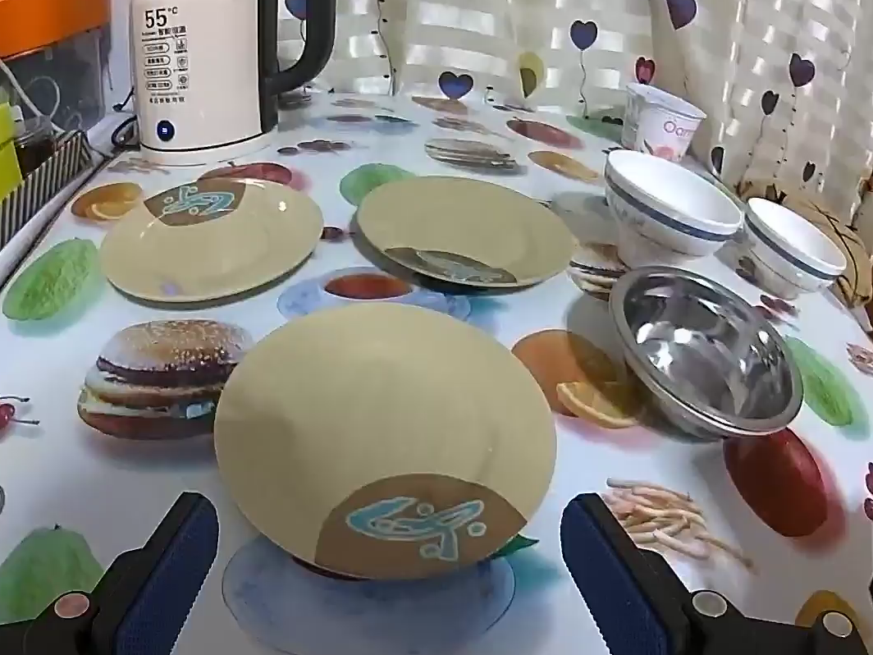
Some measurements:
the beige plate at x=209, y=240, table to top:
1.7 cm
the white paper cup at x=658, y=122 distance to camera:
50.8 cm
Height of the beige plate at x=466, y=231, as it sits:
1.6 cm
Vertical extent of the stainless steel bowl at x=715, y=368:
3.9 cm
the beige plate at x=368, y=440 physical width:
14.8 cm
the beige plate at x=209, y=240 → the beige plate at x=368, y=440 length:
18.8 cm
